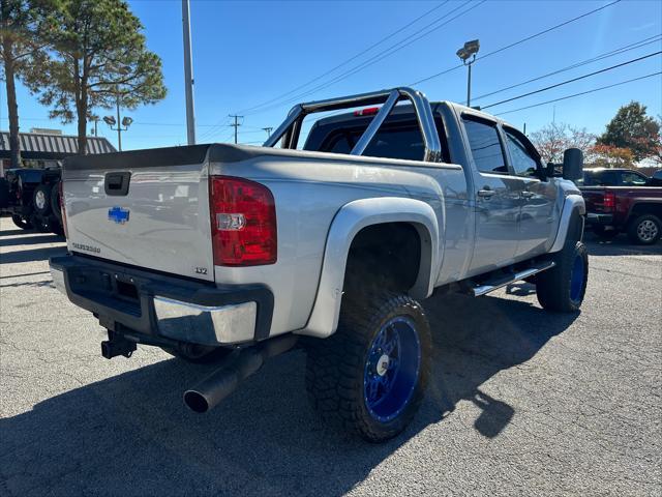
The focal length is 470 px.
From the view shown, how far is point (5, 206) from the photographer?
12828 mm

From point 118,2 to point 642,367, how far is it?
2550 cm

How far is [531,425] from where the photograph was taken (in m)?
2.89

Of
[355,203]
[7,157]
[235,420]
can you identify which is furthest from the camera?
[7,157]

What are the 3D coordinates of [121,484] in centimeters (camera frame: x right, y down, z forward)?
(-103, 116, 229)

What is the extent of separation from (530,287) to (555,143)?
4258 cm

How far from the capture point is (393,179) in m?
2.67

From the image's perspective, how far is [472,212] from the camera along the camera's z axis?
343 cm

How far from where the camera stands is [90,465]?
7.98 feet

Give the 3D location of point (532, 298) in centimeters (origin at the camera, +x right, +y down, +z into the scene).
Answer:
(263, 66, 611)

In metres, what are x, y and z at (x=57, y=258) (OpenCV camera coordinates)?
(-1.72, 0.06, 2.94)

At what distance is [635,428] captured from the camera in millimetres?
2877

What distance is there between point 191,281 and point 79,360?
7.55 ft

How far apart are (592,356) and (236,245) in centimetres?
350

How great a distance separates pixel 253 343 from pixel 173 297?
1.35 feet

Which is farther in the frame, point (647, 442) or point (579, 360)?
point (579, 360)

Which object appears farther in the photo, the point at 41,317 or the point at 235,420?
the point at 41,317

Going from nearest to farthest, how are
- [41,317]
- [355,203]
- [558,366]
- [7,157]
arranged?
[355,203] → [558,366] → [41,317] → [7,157]

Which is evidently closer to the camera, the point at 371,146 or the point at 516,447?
the point at 516,447

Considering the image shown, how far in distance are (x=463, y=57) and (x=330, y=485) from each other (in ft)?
109

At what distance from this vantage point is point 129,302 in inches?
97.7

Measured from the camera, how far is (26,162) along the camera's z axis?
32438mm

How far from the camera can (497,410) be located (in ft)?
10.1
